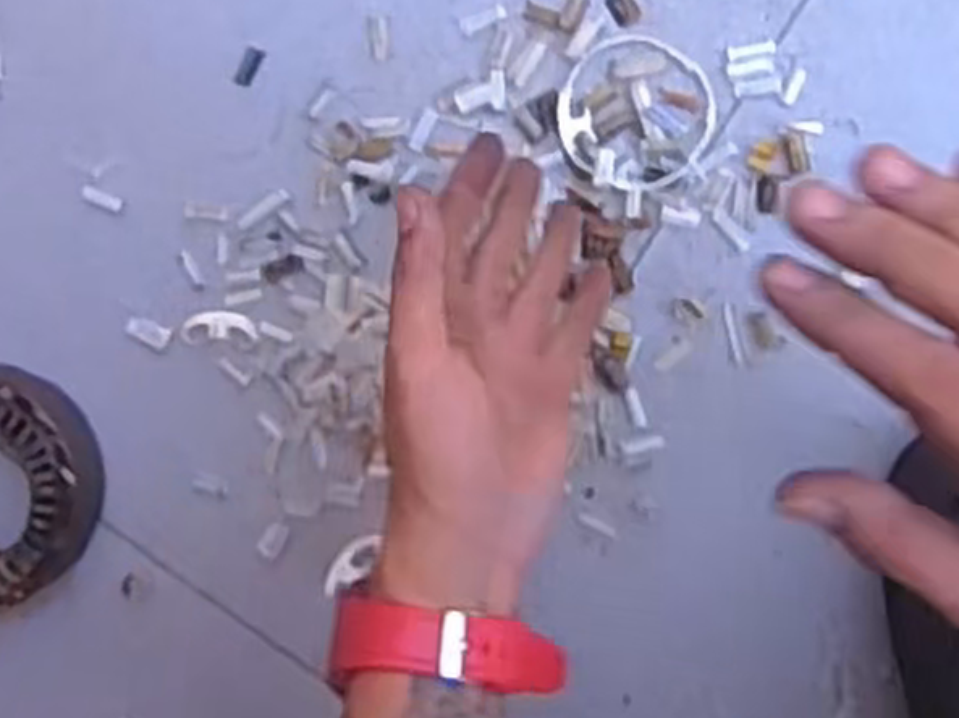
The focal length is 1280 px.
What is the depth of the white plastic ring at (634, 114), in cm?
62.9
